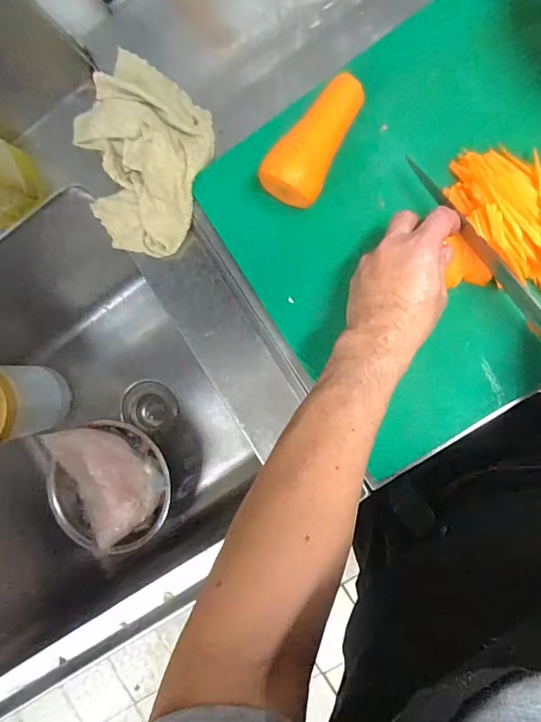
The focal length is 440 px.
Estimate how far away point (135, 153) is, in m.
0.470
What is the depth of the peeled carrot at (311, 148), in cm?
42.2
